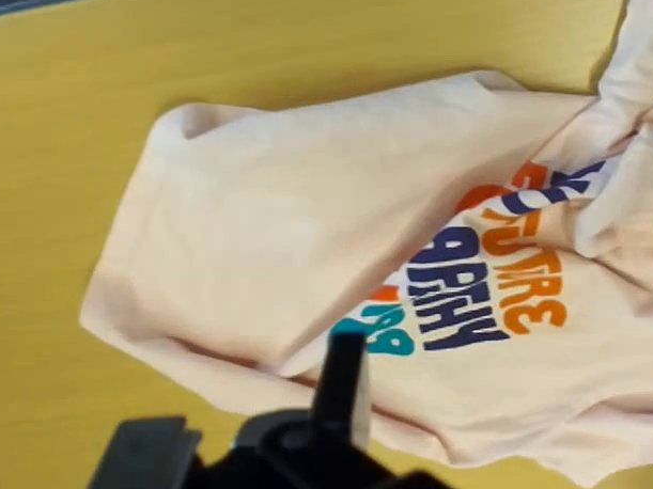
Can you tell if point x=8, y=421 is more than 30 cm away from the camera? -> yes
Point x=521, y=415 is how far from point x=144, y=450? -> 46 cm
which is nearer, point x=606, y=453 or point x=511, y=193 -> point x=511, y=193
